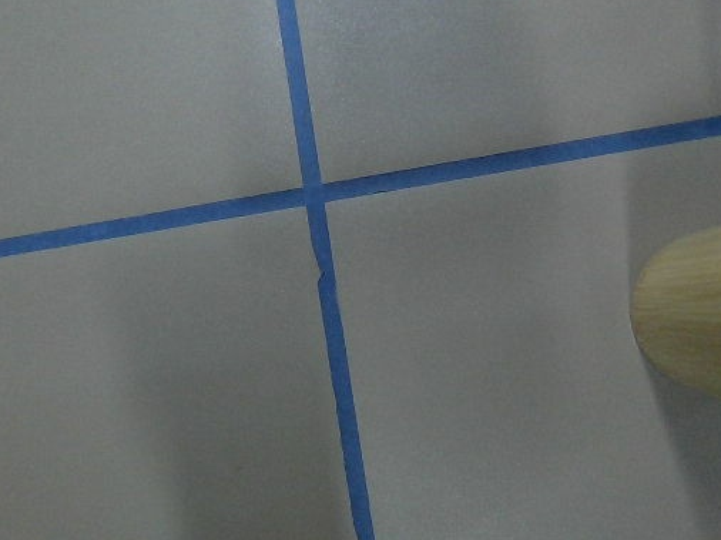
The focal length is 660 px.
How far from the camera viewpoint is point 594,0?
0.344 m

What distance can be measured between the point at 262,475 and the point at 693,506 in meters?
0.222

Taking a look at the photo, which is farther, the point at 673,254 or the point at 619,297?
the point at 619,297

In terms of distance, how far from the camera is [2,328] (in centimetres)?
36.6

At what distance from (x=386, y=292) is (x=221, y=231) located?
0.096 meters

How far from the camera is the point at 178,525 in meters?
0.356

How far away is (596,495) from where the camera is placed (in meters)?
0.340

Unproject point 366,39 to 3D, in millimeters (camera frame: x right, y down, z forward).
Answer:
(3, -124, 353)

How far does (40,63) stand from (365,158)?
191mm

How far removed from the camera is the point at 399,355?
349 millimetres

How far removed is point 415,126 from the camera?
1.150 feet

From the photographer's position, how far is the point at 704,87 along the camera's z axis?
1.113ft

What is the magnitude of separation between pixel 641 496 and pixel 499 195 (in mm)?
170

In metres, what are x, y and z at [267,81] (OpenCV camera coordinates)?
(-0.051, -0.102, 0.357)

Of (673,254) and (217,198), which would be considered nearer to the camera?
(673,254)

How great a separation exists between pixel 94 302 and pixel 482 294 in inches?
8.31

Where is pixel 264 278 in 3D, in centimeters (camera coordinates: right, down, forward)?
(-5.2, 0.5, 35.5)

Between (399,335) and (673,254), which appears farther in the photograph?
(399,335)

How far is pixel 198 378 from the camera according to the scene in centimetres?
35.7

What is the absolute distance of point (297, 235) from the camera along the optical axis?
354 mm

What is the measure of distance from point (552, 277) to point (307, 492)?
0.564 feet
